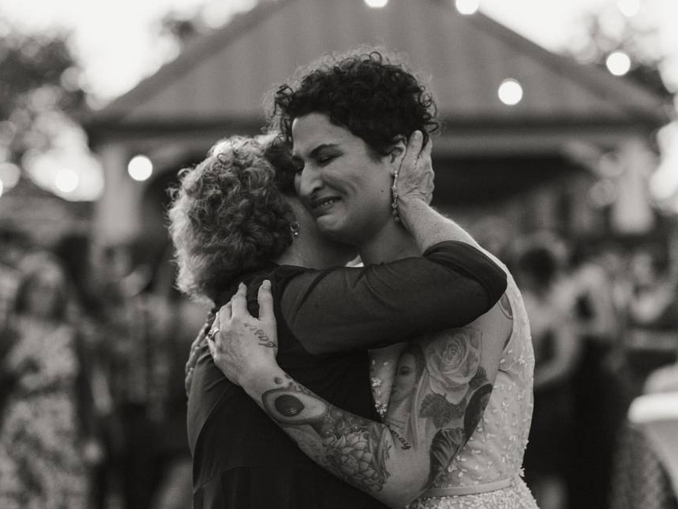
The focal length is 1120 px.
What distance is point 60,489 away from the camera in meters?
7.05

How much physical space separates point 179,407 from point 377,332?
19.4 ft

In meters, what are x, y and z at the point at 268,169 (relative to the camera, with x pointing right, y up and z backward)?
(-0.18, 0.22, -2.84)

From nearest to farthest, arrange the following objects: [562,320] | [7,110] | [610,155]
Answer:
[562,320], [610,155], [7,110]

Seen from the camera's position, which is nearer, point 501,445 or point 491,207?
point 501,445

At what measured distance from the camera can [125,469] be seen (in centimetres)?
840

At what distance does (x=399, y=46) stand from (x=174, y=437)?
10.1 m

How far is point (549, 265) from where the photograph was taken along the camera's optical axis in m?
7.71

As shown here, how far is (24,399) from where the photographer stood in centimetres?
694

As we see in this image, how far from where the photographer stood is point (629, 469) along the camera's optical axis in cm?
750

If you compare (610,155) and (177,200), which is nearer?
(177,200)

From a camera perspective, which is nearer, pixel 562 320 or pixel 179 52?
pixel 562 320

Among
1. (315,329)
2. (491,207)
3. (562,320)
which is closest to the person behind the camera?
(315,329)

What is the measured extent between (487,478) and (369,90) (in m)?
1.00

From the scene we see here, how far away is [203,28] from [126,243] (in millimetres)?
40936

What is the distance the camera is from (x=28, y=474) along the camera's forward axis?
274 inches

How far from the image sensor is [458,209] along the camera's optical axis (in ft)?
91.4

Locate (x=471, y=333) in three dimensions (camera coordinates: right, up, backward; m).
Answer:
(0.32, -0.19, -2.65)

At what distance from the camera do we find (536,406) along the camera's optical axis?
24.6ft

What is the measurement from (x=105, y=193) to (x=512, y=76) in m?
6.47

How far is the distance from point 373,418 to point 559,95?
48.7 ft

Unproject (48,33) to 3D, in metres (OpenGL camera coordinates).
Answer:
(-15.60, 11.83, -59.89)

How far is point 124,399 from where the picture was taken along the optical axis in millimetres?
8370
